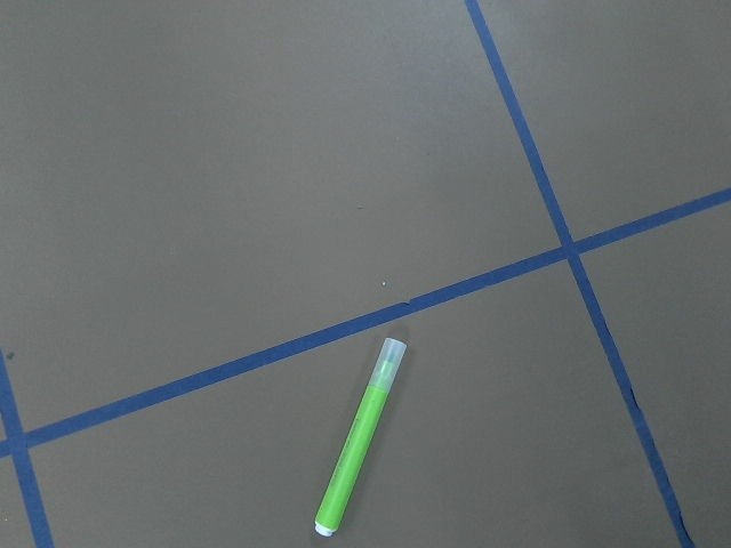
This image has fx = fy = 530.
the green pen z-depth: 35.1 centimeters
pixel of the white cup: can't see any white cup
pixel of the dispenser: no dispenser in this image
